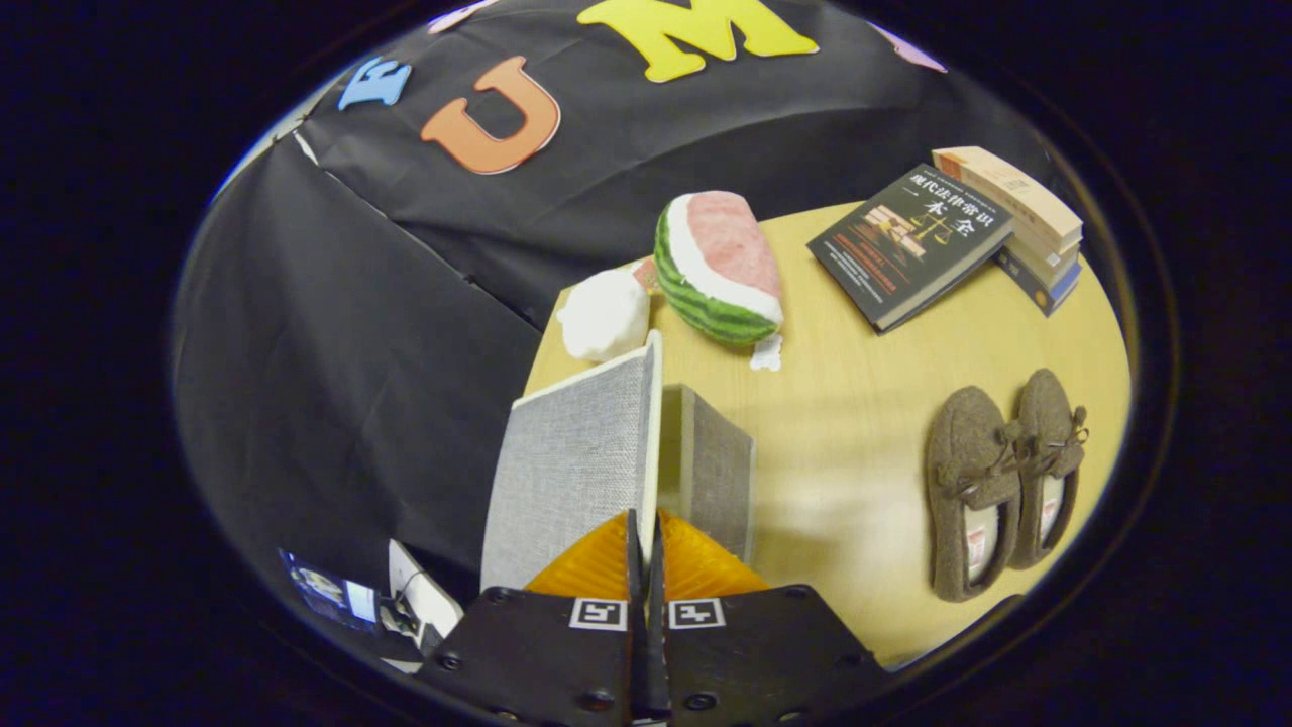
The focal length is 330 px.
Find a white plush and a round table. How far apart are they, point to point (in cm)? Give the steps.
White plush: pixel (605, 316), depth ~ 44.6 cm
Round table: pixel (858, 404), depth ~ 29.5 cm
Difference in the image plane ~ 31.3 cm
Depth difference = 44.6 - 29.5 = 15.1 cm
Straight-line distance = sqrt(difference in the image plane**2 + depth difference**2) = sqrt(31.3**2 + 15.1**2) = 34.8 cm
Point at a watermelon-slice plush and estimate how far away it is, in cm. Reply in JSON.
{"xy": [718, 264], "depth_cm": 34.6}
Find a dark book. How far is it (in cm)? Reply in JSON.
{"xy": [907, 244], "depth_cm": 26.6}
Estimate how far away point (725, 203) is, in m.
0.410
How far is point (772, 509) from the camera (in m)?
0.286
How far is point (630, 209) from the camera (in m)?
0.636
